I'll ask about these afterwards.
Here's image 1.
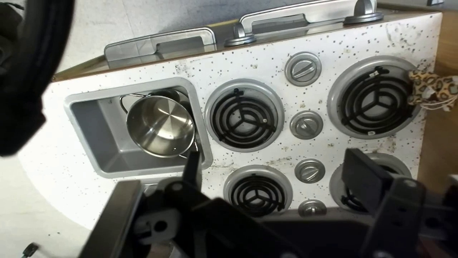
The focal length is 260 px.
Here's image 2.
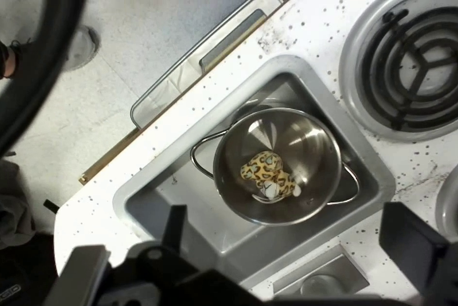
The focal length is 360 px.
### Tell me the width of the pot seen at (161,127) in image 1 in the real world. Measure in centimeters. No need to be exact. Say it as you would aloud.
thirteen centimetres

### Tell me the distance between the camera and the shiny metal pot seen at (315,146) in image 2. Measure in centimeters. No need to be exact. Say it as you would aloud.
thirty-five centimetres

